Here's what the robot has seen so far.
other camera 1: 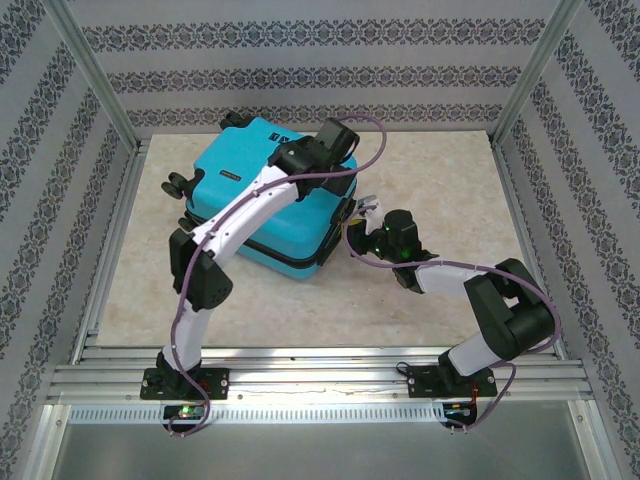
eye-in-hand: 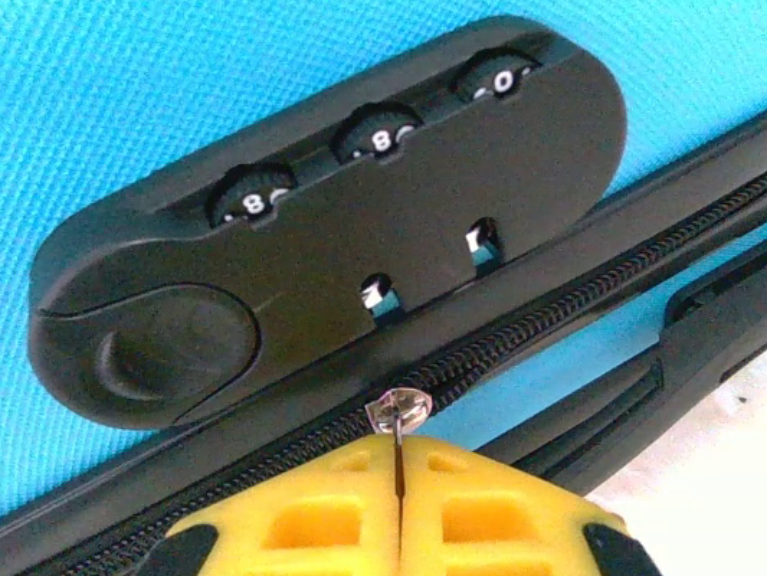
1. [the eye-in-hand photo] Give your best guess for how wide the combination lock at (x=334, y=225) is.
1.3 in
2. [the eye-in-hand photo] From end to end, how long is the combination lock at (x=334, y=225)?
3.1 in
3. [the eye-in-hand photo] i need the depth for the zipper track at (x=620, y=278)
4.1 in
